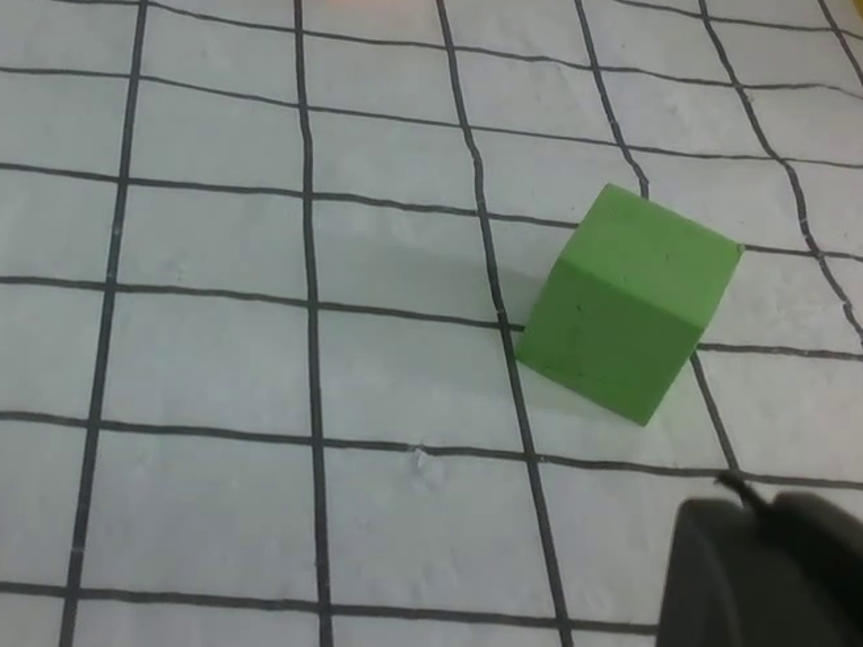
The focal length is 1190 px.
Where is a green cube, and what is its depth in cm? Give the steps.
Position in the image: (634, 287)
Edge pixels: (579, 394), (673, 213)
Size in pixels = √((673 − 579)² + (394 − 213)²) = 204 px
True size ≈ 4.8 cm
Distance = focal length × true size ÷ size in pixels = 1190 × 4.8 ÷ 204 = 28.0 cm
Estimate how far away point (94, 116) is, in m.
0.329
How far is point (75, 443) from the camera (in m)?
0.248
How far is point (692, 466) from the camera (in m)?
0.277
